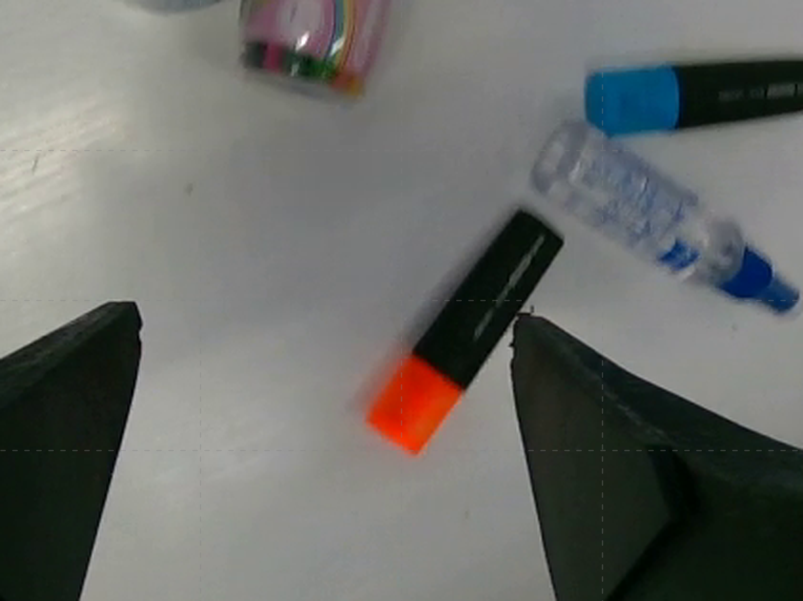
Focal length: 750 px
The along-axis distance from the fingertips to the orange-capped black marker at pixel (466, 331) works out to 75 mm.
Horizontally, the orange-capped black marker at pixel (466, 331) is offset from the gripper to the right.
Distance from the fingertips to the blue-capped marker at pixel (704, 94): 217 mm.
